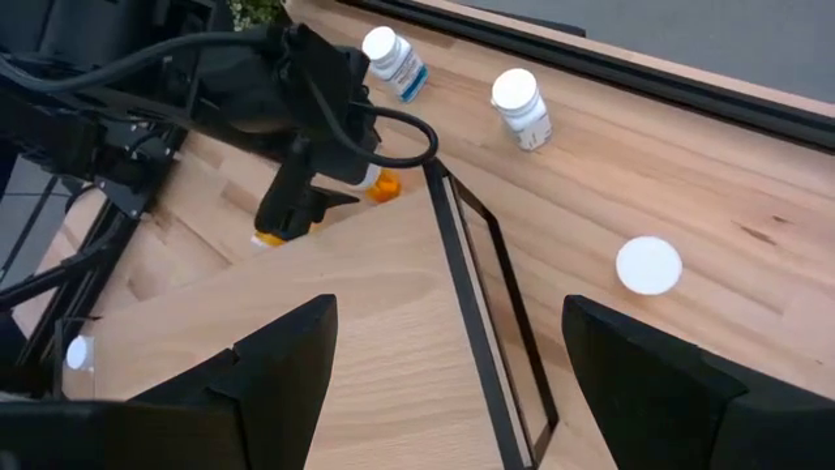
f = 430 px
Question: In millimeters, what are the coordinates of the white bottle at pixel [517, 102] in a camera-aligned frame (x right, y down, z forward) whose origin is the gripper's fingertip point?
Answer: (80, -137, 264)

